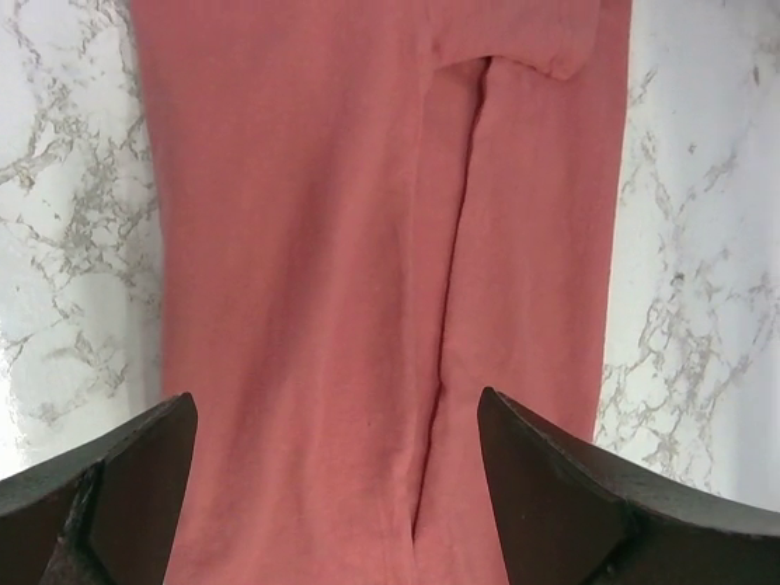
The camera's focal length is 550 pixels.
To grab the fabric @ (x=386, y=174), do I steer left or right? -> right
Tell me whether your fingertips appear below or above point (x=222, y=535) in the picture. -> above
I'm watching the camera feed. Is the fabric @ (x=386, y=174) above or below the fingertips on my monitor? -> above
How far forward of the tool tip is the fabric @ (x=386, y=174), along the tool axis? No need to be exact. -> approx. 14 cm
